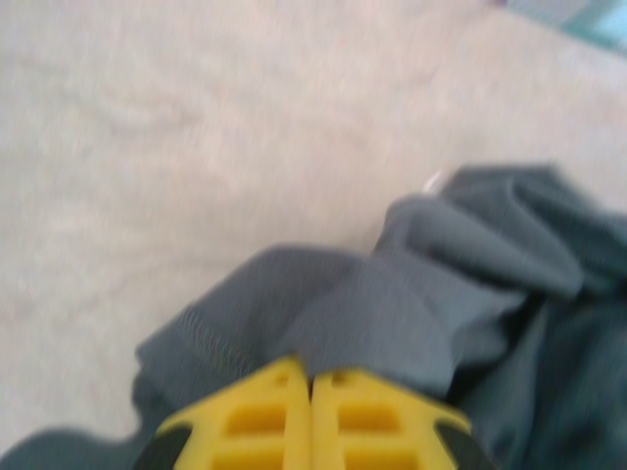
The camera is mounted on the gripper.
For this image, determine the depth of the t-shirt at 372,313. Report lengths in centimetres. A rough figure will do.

about 9 cm

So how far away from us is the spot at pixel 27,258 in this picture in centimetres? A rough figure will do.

about 24 cm

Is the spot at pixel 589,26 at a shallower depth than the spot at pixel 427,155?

nope

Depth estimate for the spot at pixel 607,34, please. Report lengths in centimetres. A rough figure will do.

about 49 cm

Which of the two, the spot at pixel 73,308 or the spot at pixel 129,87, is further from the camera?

the spot at pixel 129,87

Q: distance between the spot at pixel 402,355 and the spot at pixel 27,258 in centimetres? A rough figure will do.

about 25 cm

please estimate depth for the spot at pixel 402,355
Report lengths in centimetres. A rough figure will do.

about 9 cm

